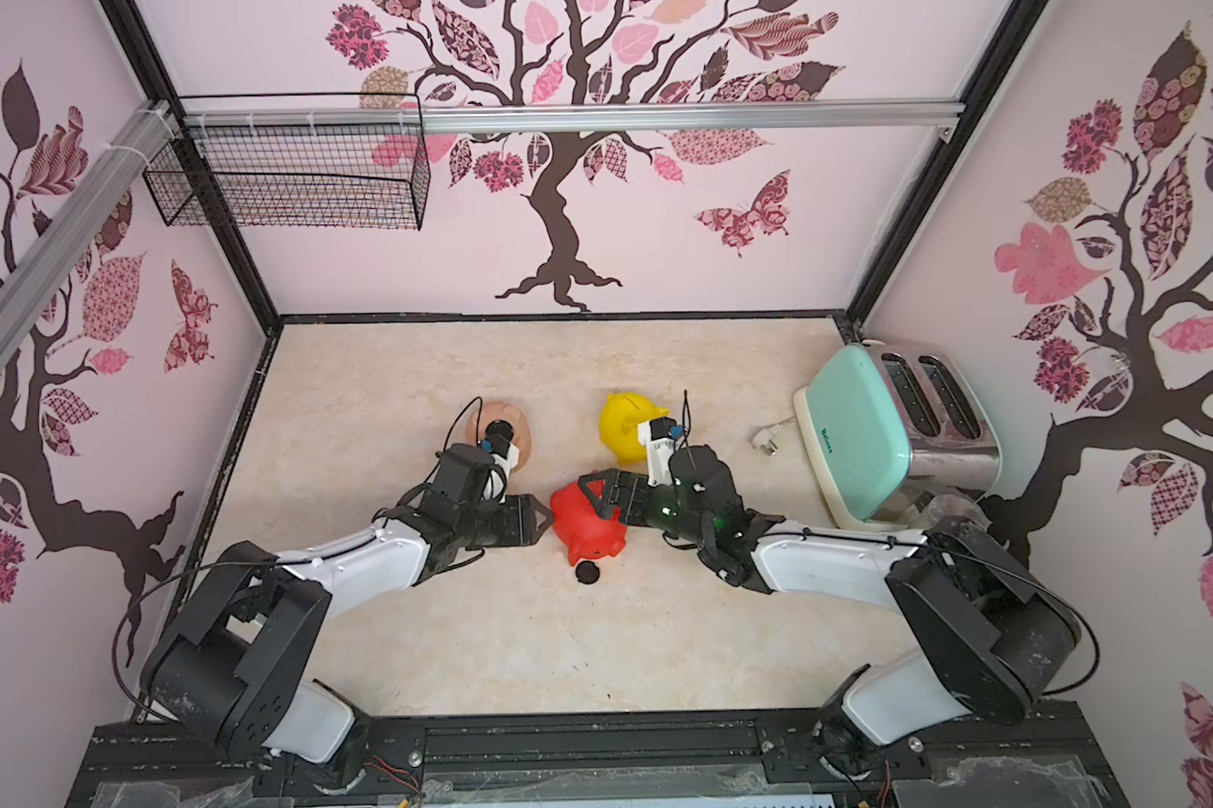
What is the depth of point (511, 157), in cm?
102.2
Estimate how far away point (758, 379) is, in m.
1.142
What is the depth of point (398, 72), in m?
0.908
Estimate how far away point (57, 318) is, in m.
0.723
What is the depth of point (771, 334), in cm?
121.5
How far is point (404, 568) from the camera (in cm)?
61.7
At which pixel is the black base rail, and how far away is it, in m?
(771, 757), 0.744 m
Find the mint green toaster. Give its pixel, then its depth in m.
(889, 430), 0.848 m
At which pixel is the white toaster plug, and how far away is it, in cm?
(765, 439), 102.9 cm
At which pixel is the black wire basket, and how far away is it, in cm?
(378, 181), 83.2 cm
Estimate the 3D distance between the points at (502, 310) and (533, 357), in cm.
14.6
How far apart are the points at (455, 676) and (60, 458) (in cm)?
55.1
